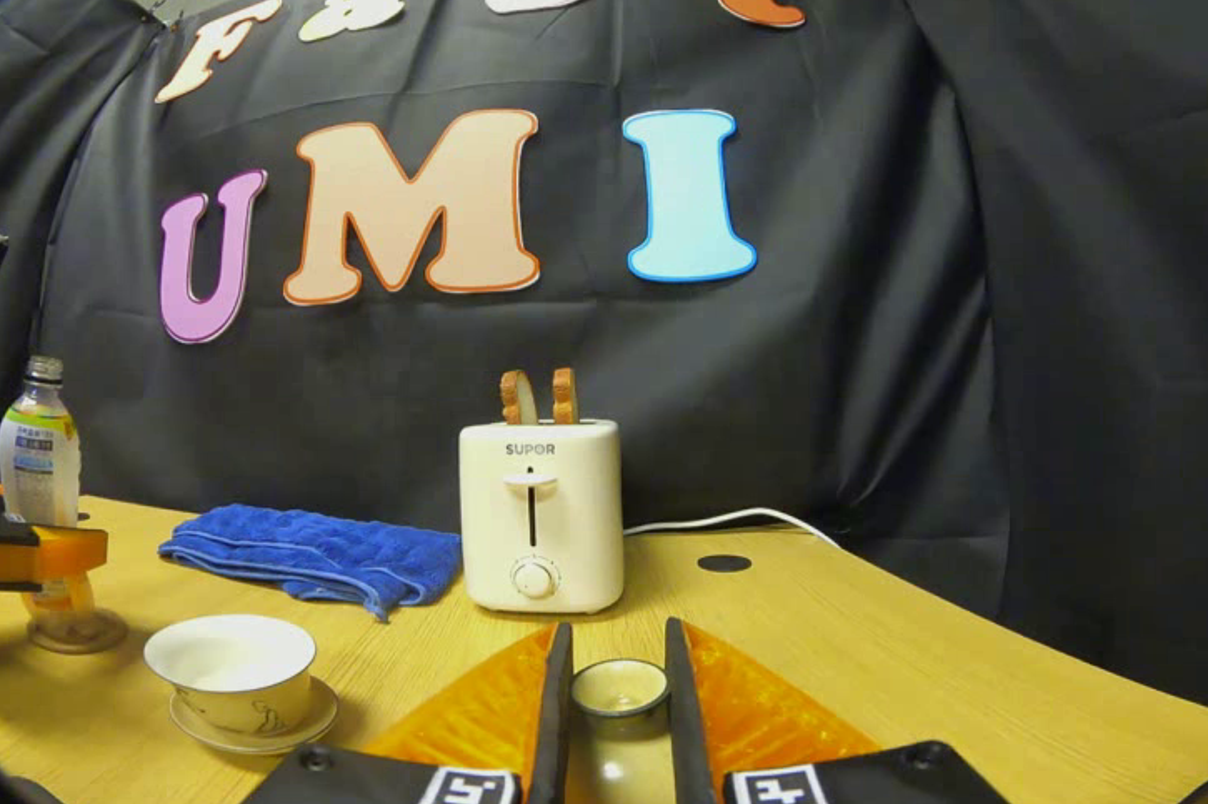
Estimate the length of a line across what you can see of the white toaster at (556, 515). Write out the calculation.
Real size ≈ 12.7 cm
Endpoints: (462, 520), (621, 513)
Size in the image = √((621 - 462)² + (520 - 513)²) = 159 px
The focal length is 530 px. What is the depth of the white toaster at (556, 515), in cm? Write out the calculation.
Distance from the camera = focal length × real size / size in the image = 530 × 12.7 / 159 = 42.3 cm
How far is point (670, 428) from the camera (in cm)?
66.1
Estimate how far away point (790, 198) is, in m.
0.661
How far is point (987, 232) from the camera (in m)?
0.566
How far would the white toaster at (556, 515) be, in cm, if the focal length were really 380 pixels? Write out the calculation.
Distance from the camera = focal length × real size / size in the image = 380 × 12.7 / 159 = 30.4 cm
